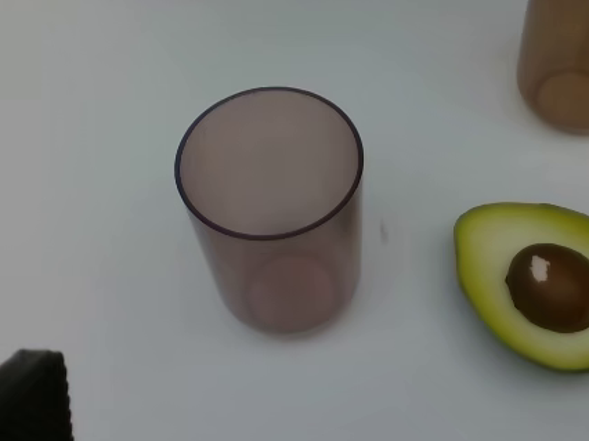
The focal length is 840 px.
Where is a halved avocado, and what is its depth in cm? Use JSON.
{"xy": [555, 282], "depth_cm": 34.1}
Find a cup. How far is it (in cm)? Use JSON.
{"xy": [268, 206], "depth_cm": 39.5}
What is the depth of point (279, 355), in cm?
37.9
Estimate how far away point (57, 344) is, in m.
0.387
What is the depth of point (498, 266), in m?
0.363
